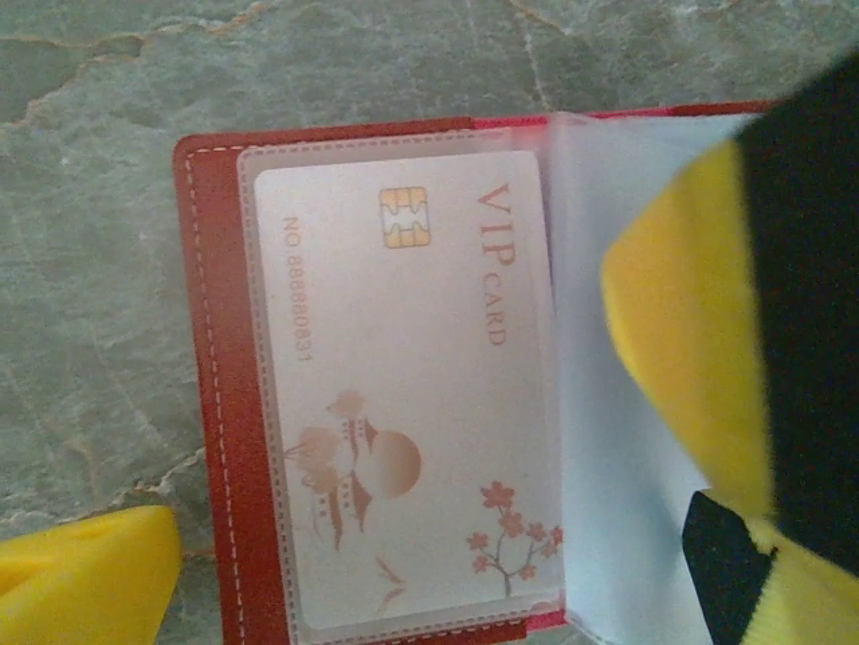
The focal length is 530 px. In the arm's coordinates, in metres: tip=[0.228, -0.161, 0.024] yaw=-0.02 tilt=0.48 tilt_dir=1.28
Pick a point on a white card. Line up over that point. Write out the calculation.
White card: pixel (407, 265)
Spot straight below the gripper: (425, 507)
Error right in the picture: about -0.003 m
Error up in the picture: about 0.046 m
Picture right, in the arm's axes = (cos(yaw), sin(yaw)) = (cos(-0.02), sin(-0.02)) = (1.000, -0.020)
Picture up, in the arm's axes = (-sin(yaw), cos(yaw)) = (0.020, 1.000)
Move = error right * picture right + error up * picture up = -0.003 * (1.000, -0.020) + 0.046 * (0.020, 1.000) = (-0.002, 0.046) m
New position = tip + move = (0.228, -0.161) + (-0.002, 0.046) = (0.226, -0.115) m
Length of the move = sqrt((-0.002)^2 + 0.046^2) = 0.046 m
Lined up already (within 0.02 m)? 0.046 >= 0.02, so no
